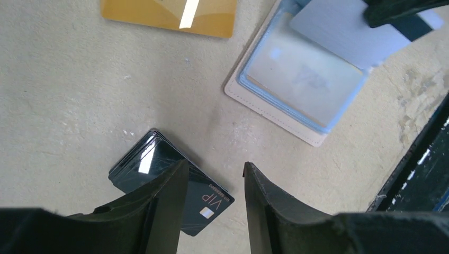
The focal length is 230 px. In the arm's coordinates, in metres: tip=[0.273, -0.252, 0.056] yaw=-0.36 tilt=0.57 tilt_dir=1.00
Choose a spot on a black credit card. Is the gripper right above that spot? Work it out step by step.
Black credit card: at (153, 154)
Where the gripper would land: (210, 141)
Gap right in the picture ≈ -0.045 m
Gap up in the picture ≈ -0.005 m
Picture right, in the arm's axes = (cos(yaw), sin(yaw)) = (cos(-0.36), sin(-0.36)) = (0.936, -0.352)
Picture up, in the arm's axes = (-sin(yaw), cos(yaw)) = (0.352, 0.936)
Move = gap right · picture right + gap up · picture up = -0.045 · (0.936, -0.352) + (-0.005) · (0.352, 0.936) = (-0.044, 0.011) m
New position = tip + move = (0.273, -0.252) + (-0.044, 0.011) = (0.229, -0.241) m
Distance to move = √((-0.044)² + 0.011²) = 0.045 m
Lined up (within 0.02 m)? 0.045 ≥ 0.02, so no
